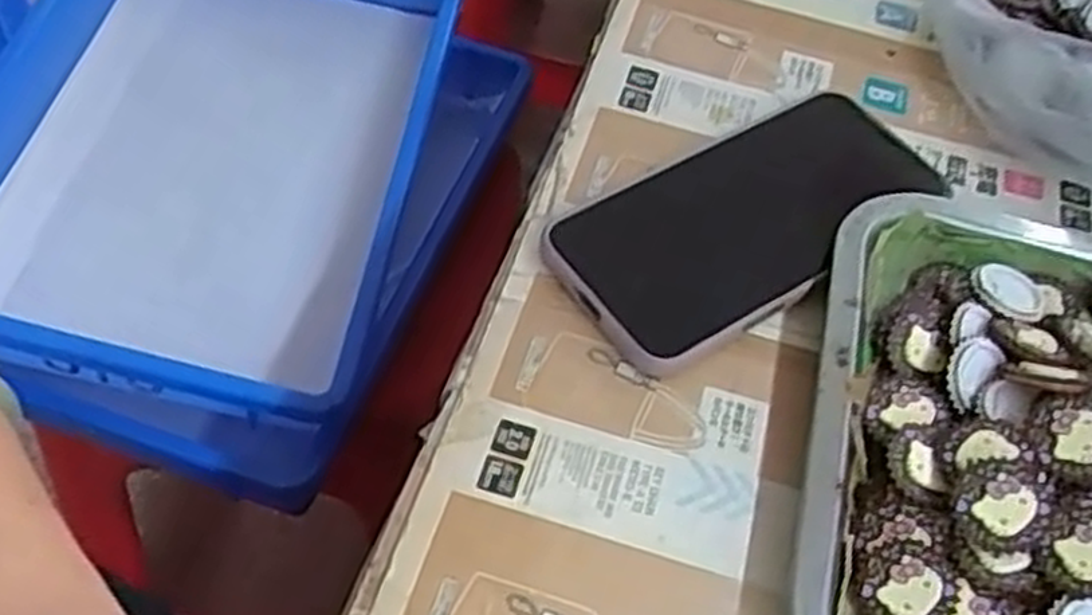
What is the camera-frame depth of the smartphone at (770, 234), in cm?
40.2
